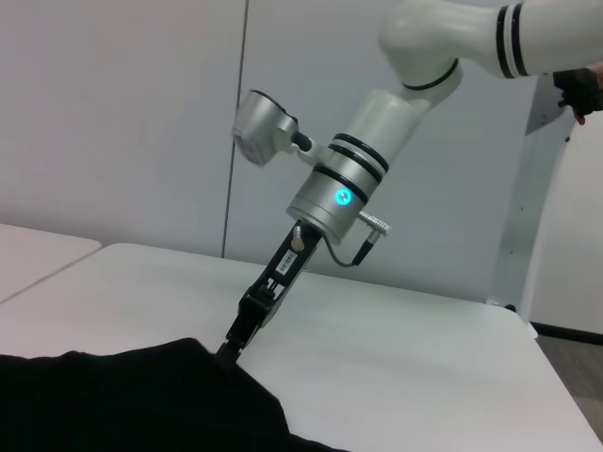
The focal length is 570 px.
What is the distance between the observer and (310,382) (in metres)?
0.522

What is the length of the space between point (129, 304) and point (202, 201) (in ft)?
0.776

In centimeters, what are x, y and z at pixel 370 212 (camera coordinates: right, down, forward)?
(10.7, -2.4, 81.2)

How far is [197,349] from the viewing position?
1.723ft

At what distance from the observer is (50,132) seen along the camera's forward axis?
822mm

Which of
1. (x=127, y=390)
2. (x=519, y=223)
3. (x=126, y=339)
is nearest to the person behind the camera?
(x=127, y=390)

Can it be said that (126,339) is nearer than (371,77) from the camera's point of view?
Yes

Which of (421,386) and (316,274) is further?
(316,274)

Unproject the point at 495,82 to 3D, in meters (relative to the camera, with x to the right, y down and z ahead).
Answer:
(0.259, -0.191, 0.752)

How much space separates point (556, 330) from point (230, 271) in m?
1.990

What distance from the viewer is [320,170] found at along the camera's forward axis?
0.481 metres

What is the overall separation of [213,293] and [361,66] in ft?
1.166

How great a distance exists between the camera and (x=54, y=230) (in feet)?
2.810

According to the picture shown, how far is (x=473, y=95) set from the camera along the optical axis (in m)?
0.759

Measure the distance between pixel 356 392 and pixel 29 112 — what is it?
0.608m

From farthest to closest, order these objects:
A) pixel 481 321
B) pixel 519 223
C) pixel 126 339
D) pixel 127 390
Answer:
pixel 519 223
pixel 481 321
pixel 126 339
pixel 127 390

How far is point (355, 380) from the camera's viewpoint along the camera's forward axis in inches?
21.14

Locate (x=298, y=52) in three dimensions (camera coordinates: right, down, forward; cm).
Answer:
(0.4, -23.6, 76.7)

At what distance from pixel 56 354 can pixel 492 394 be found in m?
0.401

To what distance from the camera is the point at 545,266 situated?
2293 millimetres

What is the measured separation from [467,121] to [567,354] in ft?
6.131

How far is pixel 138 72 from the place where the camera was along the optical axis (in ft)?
2.594

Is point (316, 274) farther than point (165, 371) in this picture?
Yes
